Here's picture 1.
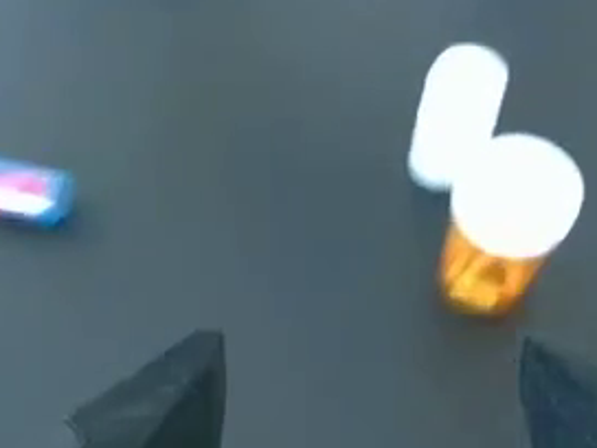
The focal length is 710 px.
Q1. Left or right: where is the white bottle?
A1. Right.

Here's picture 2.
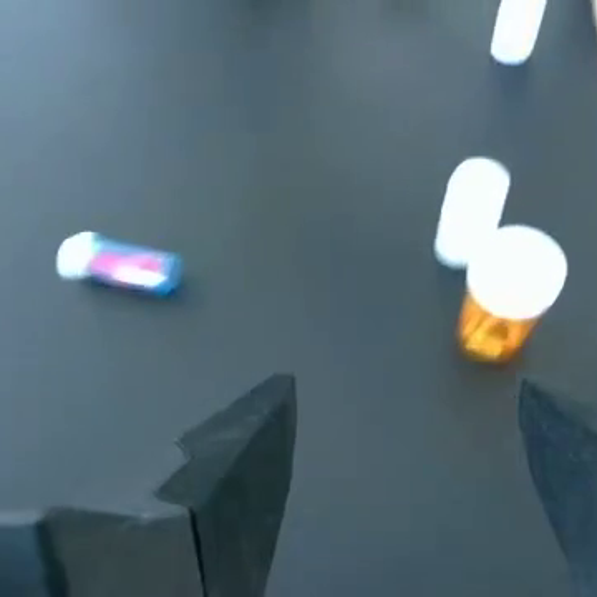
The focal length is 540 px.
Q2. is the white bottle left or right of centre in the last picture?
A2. Right.

